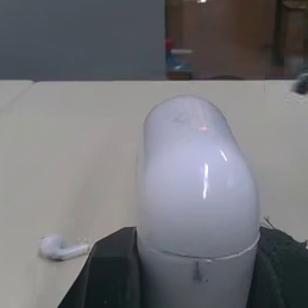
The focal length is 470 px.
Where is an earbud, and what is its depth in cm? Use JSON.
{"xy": [58, 249], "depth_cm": 28.3}
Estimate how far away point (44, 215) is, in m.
0.32
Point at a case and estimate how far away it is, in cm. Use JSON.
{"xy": [197, 226], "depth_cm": 7.0}
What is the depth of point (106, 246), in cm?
8.0
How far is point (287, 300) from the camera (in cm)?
6.6
